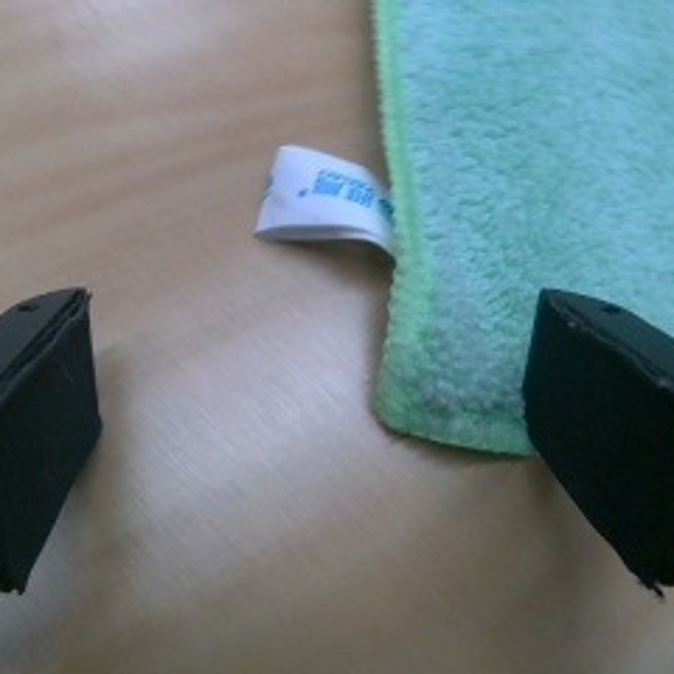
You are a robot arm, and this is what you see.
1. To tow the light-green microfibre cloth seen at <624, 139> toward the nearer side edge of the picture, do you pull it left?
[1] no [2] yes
1
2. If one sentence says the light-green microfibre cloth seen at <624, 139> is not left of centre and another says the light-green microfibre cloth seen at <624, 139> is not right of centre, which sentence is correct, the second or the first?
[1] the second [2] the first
2
